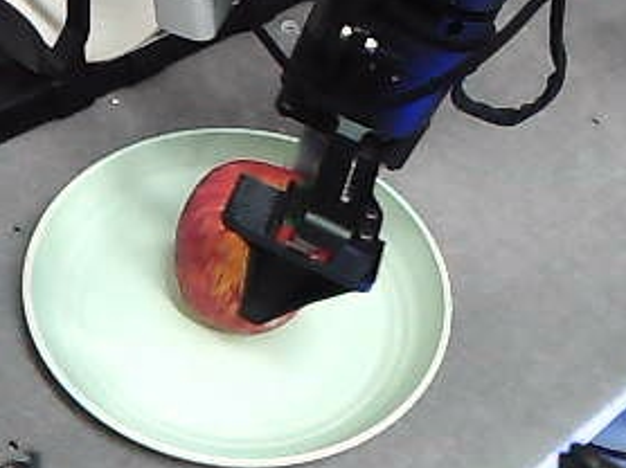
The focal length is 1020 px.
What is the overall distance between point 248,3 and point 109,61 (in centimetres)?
21.9

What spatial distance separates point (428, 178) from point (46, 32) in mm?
228

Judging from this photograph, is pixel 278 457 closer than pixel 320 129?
No

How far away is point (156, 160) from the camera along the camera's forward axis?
0.527m

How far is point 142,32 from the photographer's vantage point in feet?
1.771

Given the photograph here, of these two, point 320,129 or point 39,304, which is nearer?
point 320,129

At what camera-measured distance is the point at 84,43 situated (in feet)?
1.801

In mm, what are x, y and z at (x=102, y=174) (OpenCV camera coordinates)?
(-105, -30, 511)

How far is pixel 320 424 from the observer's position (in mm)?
454

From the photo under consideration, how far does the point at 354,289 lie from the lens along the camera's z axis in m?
0.409

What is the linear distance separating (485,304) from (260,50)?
21.6cm

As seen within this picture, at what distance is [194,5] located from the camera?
349 millimetres

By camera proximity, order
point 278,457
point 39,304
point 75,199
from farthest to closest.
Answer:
point 75,199, point 39,304, point 278,457

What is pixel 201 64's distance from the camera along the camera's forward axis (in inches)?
23.91

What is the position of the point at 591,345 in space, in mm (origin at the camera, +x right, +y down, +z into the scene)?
(139, 56, 512)

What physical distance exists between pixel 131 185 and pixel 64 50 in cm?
8.9

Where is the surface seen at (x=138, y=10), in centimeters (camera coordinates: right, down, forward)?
(-9.3, -11.9, 54.7)

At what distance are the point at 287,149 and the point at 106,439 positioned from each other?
18.4 centimetres

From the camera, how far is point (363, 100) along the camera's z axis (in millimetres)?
370

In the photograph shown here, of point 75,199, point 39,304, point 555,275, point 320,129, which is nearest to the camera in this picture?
point 320,129

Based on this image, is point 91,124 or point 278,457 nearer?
point 278,457

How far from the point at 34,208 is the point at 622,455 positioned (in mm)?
1023

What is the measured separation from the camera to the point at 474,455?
0.462m
